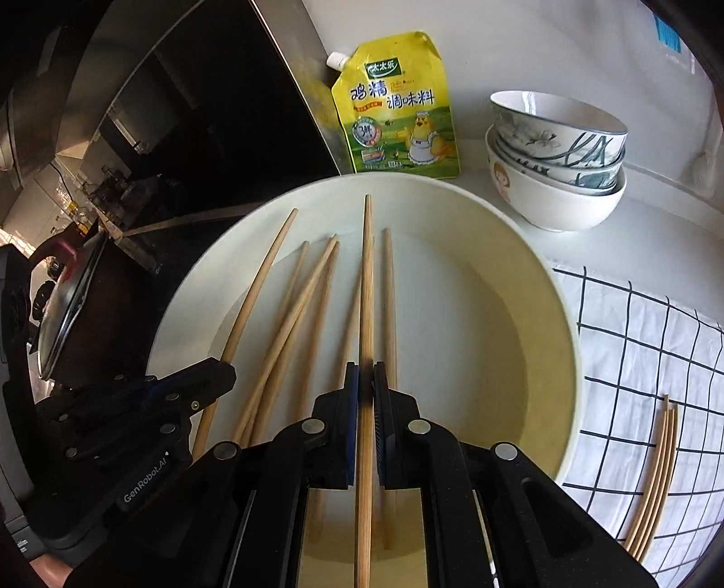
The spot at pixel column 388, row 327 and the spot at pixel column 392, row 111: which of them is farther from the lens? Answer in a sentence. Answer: Out of the spot at pixel column 388, row 327 and the spot at pixel column 392, row 111, the one further from the camera is the spot at pixel column 392, row 111.
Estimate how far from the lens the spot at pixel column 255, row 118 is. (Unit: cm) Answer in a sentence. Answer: From where the picture was taken, the spot at pixel column 255, row 118 is about 22.8 centimeters away.
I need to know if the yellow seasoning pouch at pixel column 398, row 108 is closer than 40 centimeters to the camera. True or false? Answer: True
